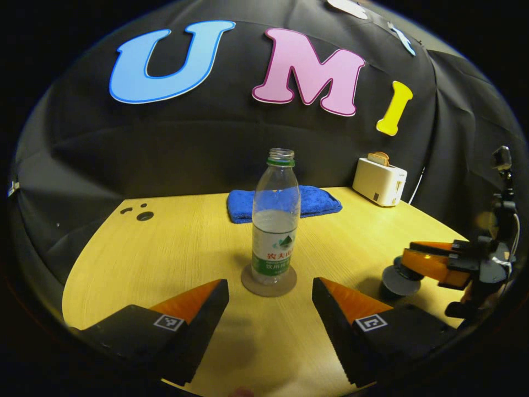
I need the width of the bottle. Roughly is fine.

My estimate is 0.06 meters.

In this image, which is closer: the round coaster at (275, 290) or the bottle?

The bottle is nearer.

